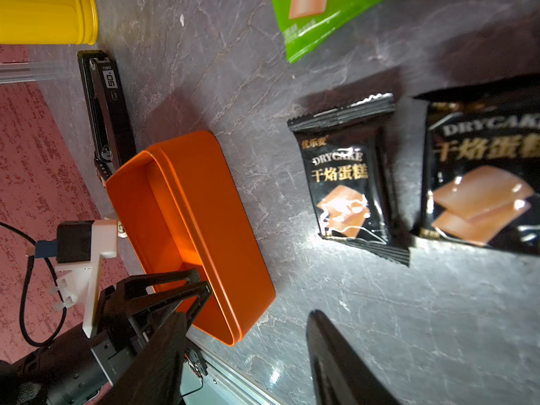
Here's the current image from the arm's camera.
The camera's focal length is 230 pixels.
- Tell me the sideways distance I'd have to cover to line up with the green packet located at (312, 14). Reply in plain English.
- The left-right offset of the green packet located at (312, 14) with respect to the end effector is 3.2 cm to the right.
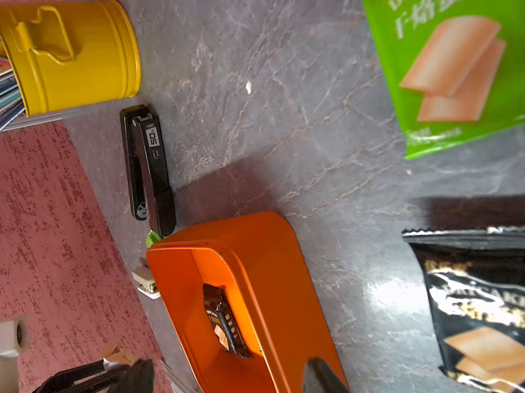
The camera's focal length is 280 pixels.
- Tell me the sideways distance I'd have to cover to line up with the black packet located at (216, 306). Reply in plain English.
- The left-right offset of the black packet located at (216, 306) with respect to the end effector is 1.1 cm to the left.
